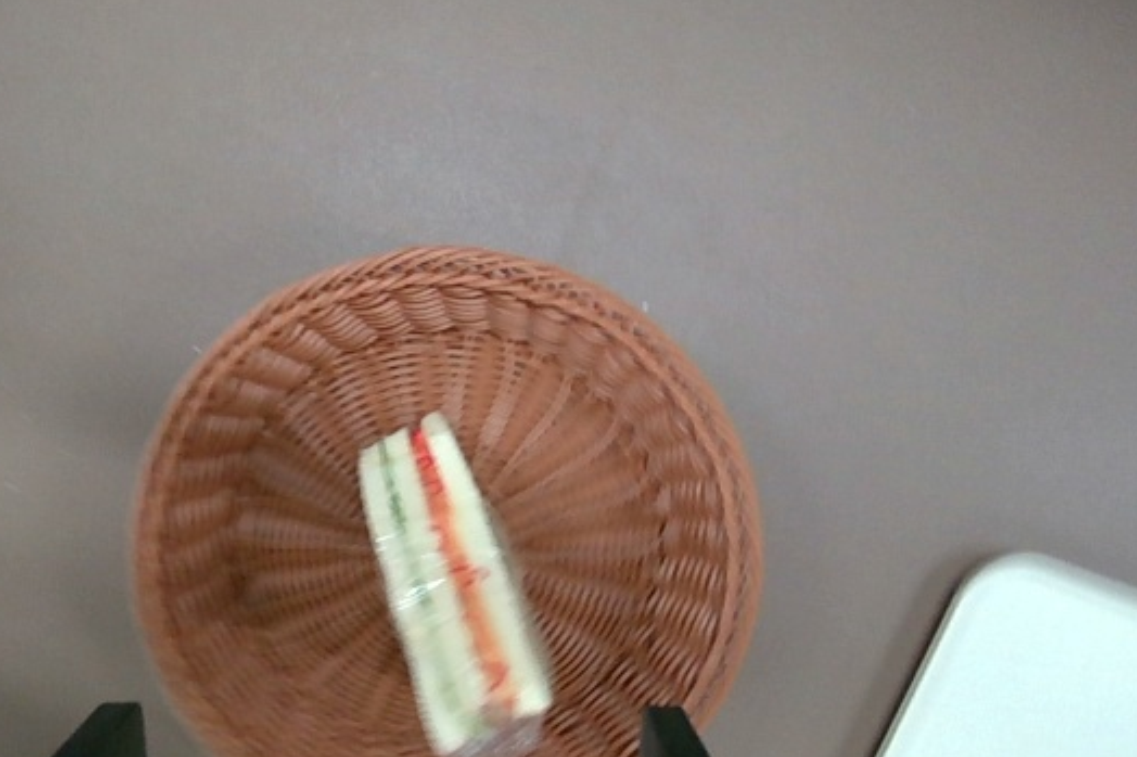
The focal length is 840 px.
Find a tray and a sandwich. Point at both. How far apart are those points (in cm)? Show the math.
Tray: pixel (1031, 723), depth ≈ 45.6 cm
Sandwich: pixel (452, 595), depth ≈ 34.6 cm
Difference across the image ≈ 32.7 cm
Depth difference = 45.6 - 34.6 = 11.0 cm
Distance = √(difference across the image² + depth difference²) = √(32.7² + 11.0²) = 34.5 cm
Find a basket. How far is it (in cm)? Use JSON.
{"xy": [250, 569], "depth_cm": 43.3}
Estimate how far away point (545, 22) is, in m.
0.404
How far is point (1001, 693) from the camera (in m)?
0.453
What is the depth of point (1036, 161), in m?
0.412
